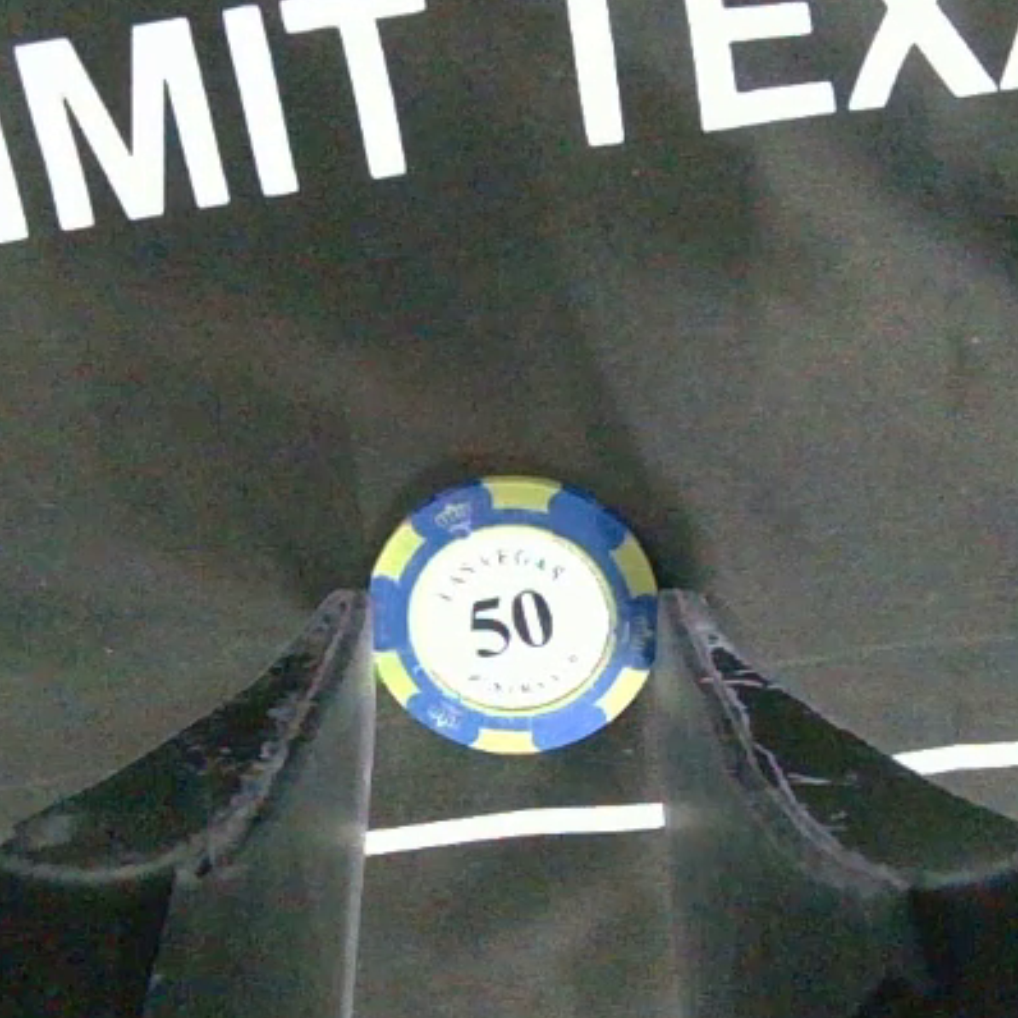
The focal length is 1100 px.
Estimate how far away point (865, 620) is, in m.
0.15
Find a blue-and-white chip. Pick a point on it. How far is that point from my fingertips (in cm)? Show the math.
Where the fingertips would meet: pixel (524, 616), depth ≈ 14.9 cm
Blue-and-white chip: pixel (515, 579), depth ≈ 14.5 cm
Forward = object depth − fingertip depth = 14.5 − 14.9 = -0.4 cm
Right of the fingertips ≈ -0.1 cm
Down from the fingertips ≈ -0.5 cm
Distance = √(forward² + right² + down²) = √((-0.4)² + (-0.1)² + (-0.5)²) = 0.6 cm
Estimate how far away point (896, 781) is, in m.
0.08
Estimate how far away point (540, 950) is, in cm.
17.0
